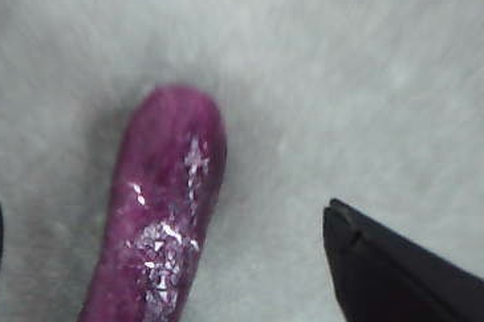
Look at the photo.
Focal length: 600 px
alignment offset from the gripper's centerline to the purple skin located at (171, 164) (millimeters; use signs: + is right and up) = (2, -24)
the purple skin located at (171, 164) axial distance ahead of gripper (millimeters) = 76
